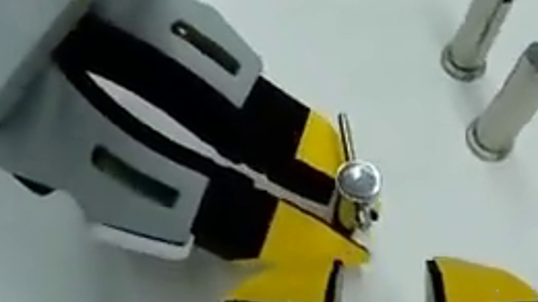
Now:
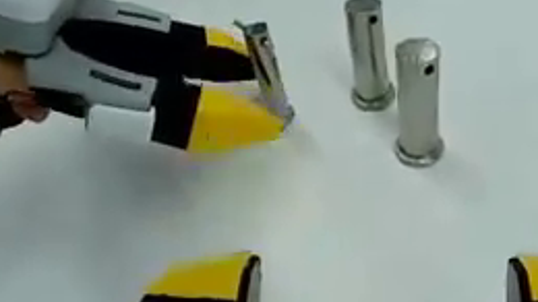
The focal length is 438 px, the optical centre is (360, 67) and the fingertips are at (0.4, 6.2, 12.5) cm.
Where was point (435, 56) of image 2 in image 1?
out of view
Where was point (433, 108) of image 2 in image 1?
[529, 115]
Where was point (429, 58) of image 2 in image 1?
out of view
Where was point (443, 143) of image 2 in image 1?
[513, 145]
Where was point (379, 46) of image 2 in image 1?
[497, 23]
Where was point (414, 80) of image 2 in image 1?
[527, 84]
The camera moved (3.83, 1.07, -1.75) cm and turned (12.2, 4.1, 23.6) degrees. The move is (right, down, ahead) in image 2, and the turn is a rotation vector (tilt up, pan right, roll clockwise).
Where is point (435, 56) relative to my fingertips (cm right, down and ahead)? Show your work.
In image 1: out of view, so can't triangulate
Depth: about 18.5 cm
Right of the camera = (x - centre x) * depth / focal length = (435 - 360) * 18.5 / 438 = 3.2 cm
Down from the camera = (y - centre y) * depth / focal length = (56 - 67) * 18.5 / 438 = -0.5 cm
From the fingertips = (right, down, depth) - fingertips = (3.2, -0.5, 18.5) - (0.4, 6.2, 12.5) = (2.8, -6.7, 6.0) cm
Is that point where the fingertips would close? no
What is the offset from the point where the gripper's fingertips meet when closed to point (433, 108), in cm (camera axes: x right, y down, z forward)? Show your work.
In image 1: (529, 115)
Lens distortion: too large to triangulate
Depth: about 20.0 cm
Right of the camera = (x - centre x) * depth / focal length = (433 - 360) * 20.0 / 438 = 3.3 cm
Down from the camera = (y - centre y) * depth / focal length = (108 - 67) * 20.0 / 438 = 1.9 cm
From the fingertips = (right, down, depth) - fingertips = (3.3, 1.9, 20.0) - (0.4, 6.2, 12.5) = (2.9, -4.3, 7.5) cm
Is that point where the fingertips would close? no
